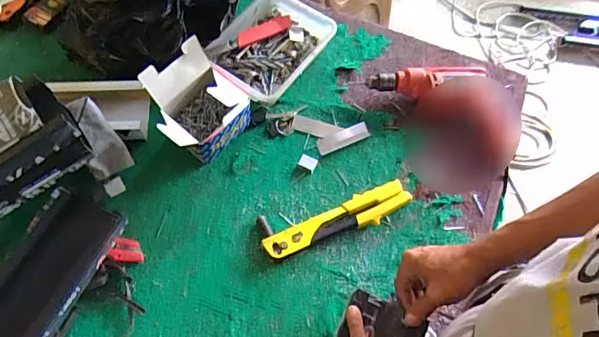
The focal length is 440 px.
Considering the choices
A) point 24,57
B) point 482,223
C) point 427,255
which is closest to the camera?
point 427,255

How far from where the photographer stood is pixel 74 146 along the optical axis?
2.060ft

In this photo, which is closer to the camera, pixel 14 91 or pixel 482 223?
pixel 14 91

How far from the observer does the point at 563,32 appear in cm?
182.4

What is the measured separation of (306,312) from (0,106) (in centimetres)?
53.3

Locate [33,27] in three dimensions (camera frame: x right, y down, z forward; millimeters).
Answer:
(-523, -277, 828)

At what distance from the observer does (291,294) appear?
2.183 feet

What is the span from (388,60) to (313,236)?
0.40m

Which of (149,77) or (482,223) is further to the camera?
(482,223)

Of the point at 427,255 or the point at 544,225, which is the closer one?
the point at 544,225

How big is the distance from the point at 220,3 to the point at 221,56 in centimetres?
9.3

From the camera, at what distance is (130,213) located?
71.1 cm

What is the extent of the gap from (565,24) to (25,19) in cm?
193.2

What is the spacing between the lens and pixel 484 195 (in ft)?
2.47

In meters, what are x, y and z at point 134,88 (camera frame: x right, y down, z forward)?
(-0.290, -0.140, 0.749)

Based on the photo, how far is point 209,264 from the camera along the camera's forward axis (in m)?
0.68

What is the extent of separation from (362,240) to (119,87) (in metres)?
0.49

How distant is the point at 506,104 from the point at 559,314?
649 mm

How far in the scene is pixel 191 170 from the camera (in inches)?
29.40

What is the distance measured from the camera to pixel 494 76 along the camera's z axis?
2.767ft

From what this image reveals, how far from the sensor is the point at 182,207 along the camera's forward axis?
2.367 ft

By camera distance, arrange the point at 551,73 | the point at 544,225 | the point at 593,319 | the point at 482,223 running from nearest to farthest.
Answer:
the point at 593,319, the point at 544,225, the point at 482,223, the point at 551,73

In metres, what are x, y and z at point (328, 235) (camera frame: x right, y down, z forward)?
(0.044, 0.105, 0.696)
